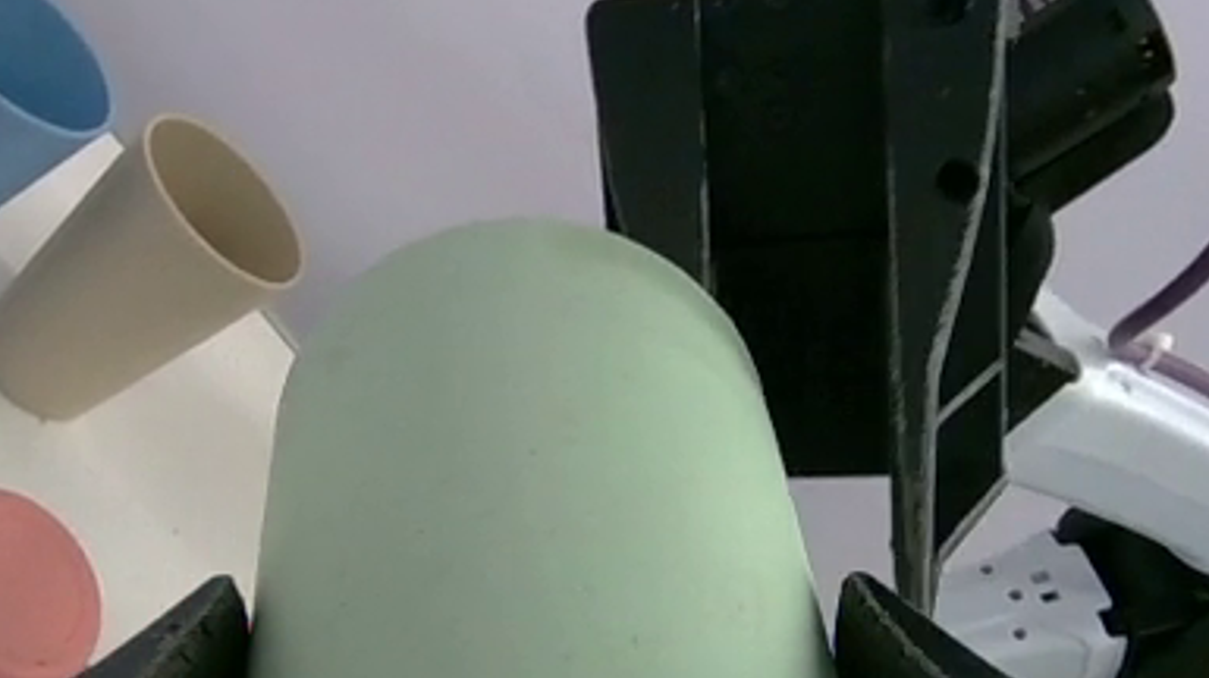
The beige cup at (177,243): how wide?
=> Around 7.1 centimeters.
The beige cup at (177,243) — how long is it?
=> Around 14.2 centimeters.
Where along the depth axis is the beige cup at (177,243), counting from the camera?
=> Around 47.3 centimeters.
